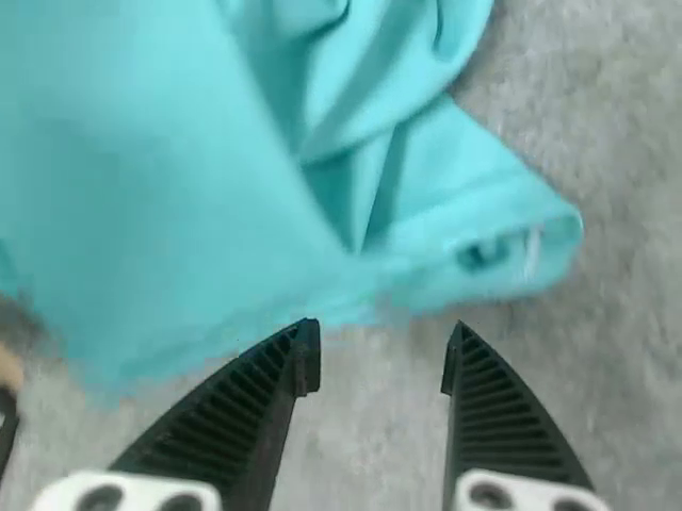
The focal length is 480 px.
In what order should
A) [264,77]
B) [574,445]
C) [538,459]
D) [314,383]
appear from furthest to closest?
[574,445] → [264,77] → [314,383] → [538,459]

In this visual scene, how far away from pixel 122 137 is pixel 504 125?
13.0cm

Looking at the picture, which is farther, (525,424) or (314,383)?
(314,383)

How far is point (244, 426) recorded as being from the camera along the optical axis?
91mm

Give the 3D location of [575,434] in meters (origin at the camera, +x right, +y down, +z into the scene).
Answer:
(0.091, 0.072, 0.195)

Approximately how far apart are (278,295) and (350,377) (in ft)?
0.142

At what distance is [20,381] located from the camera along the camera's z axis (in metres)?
0.188

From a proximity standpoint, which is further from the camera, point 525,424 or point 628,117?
point 628,117

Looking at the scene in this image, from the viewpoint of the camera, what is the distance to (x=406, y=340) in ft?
0.603

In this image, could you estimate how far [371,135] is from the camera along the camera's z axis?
163 millimetres

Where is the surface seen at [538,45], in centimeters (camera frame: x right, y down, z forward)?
(6.1, -6.9, 15.7)

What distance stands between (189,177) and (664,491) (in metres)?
0.231

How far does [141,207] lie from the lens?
170 mm

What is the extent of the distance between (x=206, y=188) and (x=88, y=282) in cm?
5.7

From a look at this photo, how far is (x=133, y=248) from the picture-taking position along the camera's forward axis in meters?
0.174

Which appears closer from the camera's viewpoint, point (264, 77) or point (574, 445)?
point (264, 77)

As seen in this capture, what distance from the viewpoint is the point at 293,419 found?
0.193m

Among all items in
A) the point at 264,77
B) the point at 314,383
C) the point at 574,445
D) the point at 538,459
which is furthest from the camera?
the point at 574,445

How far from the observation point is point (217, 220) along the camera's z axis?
172 mm

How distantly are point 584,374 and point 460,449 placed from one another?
0.125 metres

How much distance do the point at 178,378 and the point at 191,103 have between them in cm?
10.3

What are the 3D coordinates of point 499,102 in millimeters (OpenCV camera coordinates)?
(50, -51, 162)

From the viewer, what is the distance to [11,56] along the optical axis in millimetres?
157
